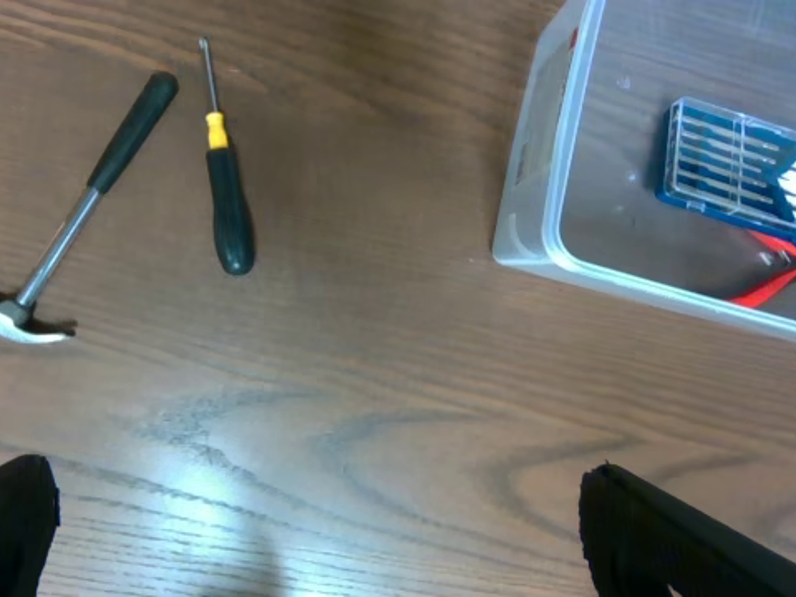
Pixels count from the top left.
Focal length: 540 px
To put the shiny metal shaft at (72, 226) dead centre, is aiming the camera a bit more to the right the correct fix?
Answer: no
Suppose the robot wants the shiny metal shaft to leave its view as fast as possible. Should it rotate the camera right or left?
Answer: right
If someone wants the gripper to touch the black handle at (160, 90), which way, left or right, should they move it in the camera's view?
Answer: left
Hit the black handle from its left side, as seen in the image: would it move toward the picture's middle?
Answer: yes
